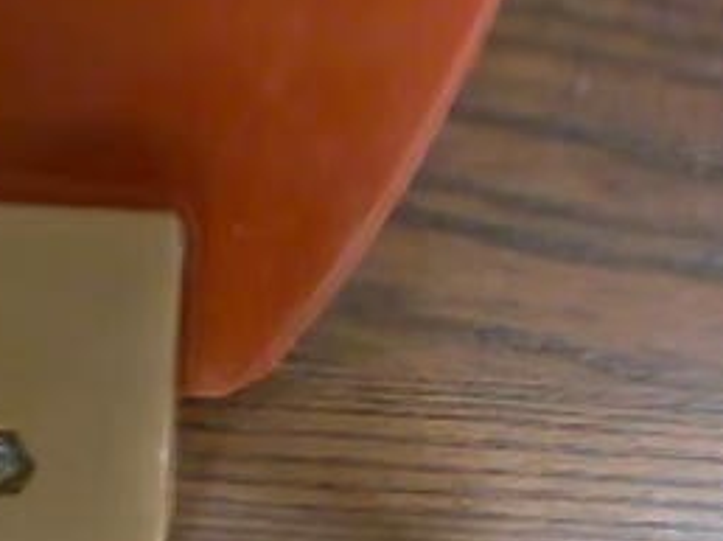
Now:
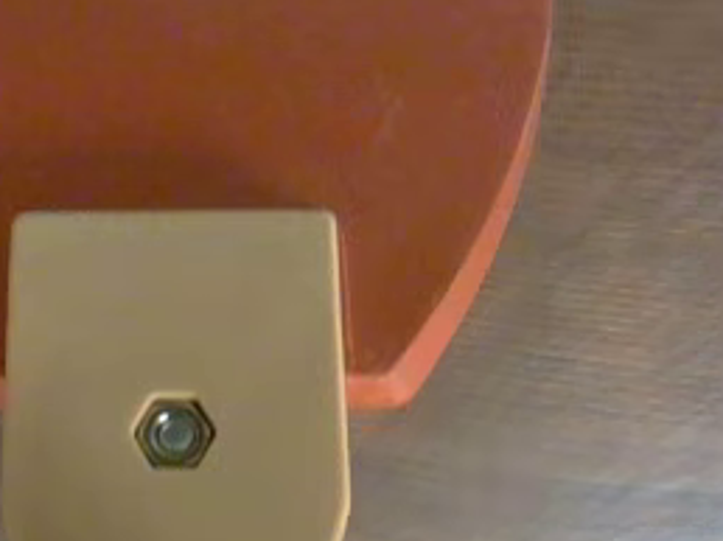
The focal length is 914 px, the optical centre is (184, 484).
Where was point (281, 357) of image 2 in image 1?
moved
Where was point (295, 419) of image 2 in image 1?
moved
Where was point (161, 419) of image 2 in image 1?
moved
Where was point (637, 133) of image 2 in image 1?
out of view
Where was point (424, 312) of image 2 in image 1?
moved
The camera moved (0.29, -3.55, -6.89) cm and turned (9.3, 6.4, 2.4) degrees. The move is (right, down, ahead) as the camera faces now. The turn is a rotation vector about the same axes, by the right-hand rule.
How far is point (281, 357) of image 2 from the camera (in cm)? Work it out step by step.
In image 1: it moved, so can't triangulate
Depth by eye ~ 8.4 cm
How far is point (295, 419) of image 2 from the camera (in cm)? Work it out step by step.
In image 1: it moved, so can't triangulate
Depth by eye ~ 8.4 cm
